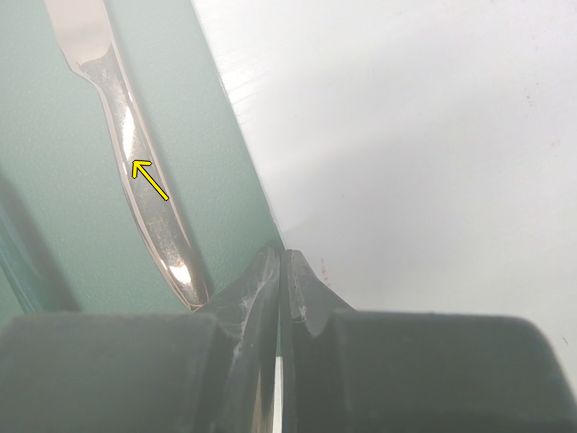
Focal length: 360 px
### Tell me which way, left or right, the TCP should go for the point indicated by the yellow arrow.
Left

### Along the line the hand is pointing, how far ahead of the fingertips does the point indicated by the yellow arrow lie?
0.7 inches

